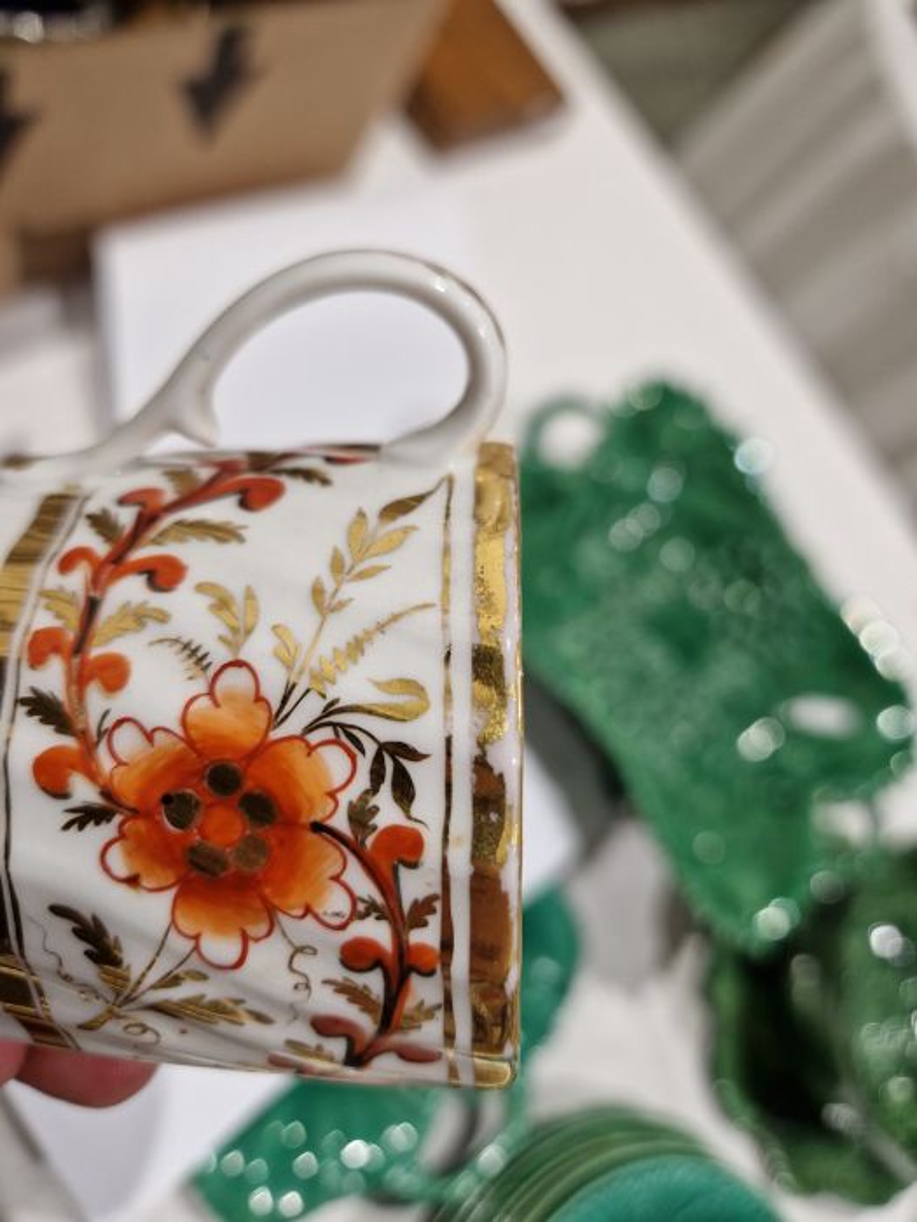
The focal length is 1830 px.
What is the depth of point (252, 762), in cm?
17.0
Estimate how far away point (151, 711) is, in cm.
17.1
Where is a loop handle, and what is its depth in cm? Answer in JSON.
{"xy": [285, 295], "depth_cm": 18.0}
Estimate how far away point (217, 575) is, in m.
0.177
